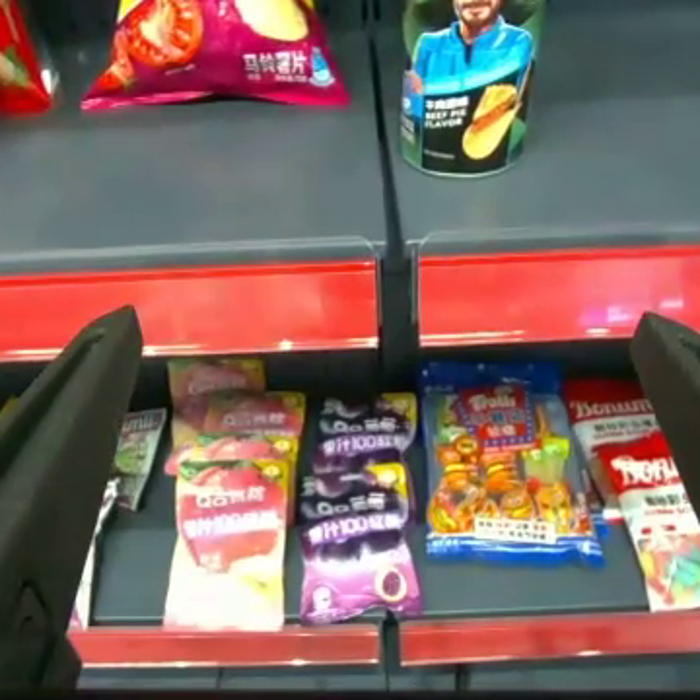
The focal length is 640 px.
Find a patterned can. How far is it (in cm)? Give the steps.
Pixel: (471, 78)
Edge pixels: (403, 86), (530, 89)
Size in the image = √((530 - 403)² + (89 - 86)²) = 127 px
Physical size ≈ 6.0 cm
Depth = focal length × physical size / size in the image = 640 × 6.0 / 127 = 30.2 cm
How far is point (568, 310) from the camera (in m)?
0.279
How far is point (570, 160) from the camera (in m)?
0.325
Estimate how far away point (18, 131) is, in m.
0.394
